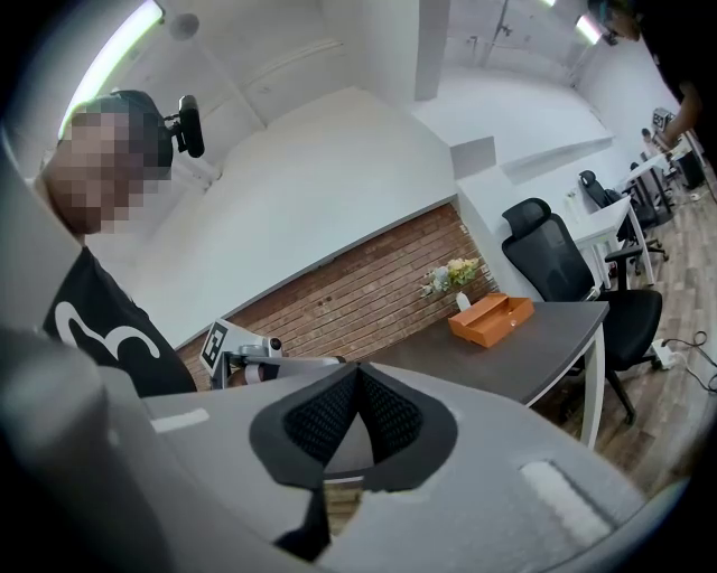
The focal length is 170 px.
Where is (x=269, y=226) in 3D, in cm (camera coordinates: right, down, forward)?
(-64.4, -40.3, 108.7)

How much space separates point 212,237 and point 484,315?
1936mm

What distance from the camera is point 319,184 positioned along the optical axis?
3.500ft

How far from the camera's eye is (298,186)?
1090 mm

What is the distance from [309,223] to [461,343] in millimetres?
1057

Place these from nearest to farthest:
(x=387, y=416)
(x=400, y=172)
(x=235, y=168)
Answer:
(x=387, y=416), (x=400, y=172), (x=235, y=168)

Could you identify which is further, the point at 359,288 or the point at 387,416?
the point at 359,288

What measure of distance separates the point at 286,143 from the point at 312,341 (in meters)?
1.658

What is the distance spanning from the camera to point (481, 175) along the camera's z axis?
858 mm

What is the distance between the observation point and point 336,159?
1072 millimetres

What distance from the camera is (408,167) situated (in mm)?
989

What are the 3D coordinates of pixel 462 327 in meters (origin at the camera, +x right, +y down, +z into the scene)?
(0.393, 0.170, 0.590)

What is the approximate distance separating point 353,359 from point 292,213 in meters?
1.068

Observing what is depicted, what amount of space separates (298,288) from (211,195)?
1385 millimetres

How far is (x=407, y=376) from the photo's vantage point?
8.9cm

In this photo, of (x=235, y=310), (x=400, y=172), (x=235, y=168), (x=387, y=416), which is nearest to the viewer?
(x=387, y=416)

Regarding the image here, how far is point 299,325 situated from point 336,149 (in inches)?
52.38

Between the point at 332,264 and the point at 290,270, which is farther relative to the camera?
the point at 332,264

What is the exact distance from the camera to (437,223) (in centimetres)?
106.3

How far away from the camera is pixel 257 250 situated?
1.083 metres

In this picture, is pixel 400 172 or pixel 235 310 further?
pixel 235 310

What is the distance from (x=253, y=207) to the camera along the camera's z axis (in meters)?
1.130

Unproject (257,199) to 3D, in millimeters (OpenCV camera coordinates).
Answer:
(-811, -658, 1135)
